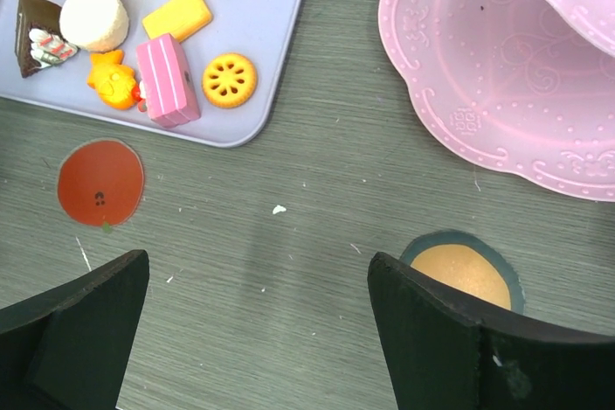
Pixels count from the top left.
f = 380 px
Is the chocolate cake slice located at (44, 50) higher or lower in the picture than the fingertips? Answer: In the picture, the chocolate cake slice located at (44, 50) appears higher than the fingertips.
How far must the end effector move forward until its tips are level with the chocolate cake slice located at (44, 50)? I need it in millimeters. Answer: Along the gripper's pointing direction, the chocolate cake slice located at (44, 50) lies ahead of the fingertips by 237 mm.
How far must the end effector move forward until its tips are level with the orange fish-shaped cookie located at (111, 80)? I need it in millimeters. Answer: Along the gripper's pointing direction, the orange fish-shaped cookie located at (111, 80) lies ahead of the fingertips by 209 mm.
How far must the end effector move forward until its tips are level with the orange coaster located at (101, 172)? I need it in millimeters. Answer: Along the gripper's pointing direction, the orange coaster located at (101, 172) lies ahead of the fingertips by 160 mm.
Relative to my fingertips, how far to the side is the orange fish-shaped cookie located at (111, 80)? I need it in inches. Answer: Taken left-right from the claw, the orange fish-shaped cookie located at (111, 80) is located 4.9 in to the left.
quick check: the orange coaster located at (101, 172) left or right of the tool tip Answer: To line up with the orange coaster located at (101, 172), the gripper must shift left.
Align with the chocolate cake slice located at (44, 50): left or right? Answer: Measured against the claw, the chocolate cake slice located at (44, 50) lies left.
